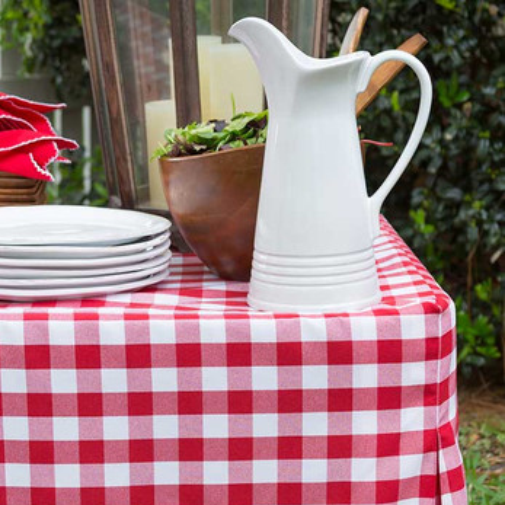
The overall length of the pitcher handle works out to 0.22 m.
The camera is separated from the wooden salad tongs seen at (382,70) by 2.24 m.
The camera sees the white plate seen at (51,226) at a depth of 2.33 m.
